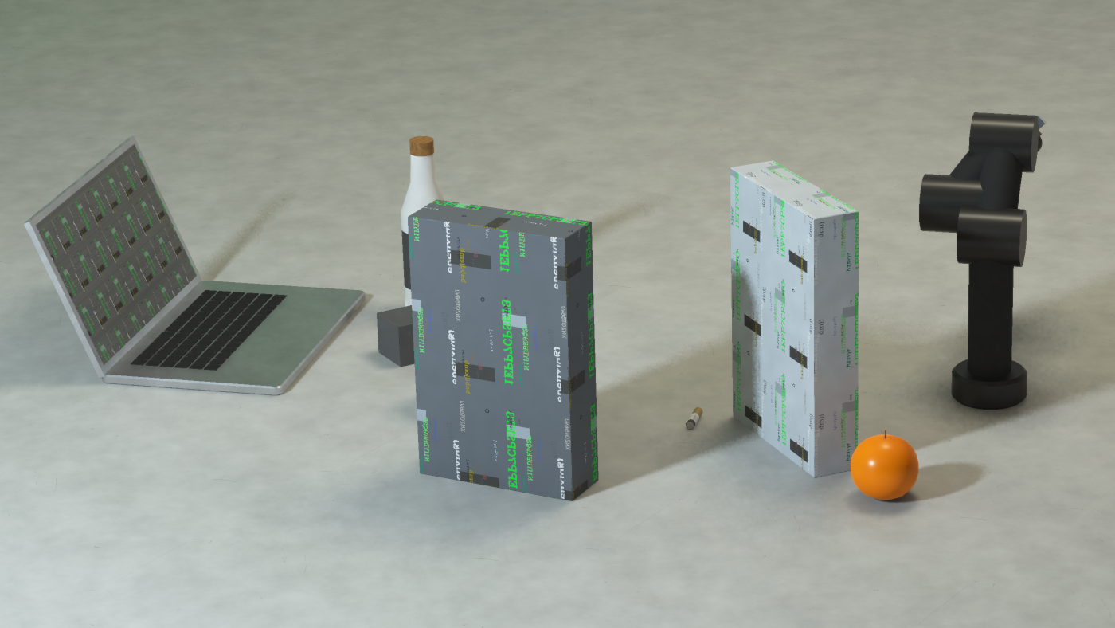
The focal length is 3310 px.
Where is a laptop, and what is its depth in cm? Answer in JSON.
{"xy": [164, 296], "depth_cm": 420.9}
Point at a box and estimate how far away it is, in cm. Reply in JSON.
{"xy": [795, 315], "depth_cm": 366.0}
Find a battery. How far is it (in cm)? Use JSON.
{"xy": [694, 418], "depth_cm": 383.2}
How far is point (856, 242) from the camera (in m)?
3.609
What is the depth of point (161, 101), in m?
5.115
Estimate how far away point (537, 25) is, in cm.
545.6
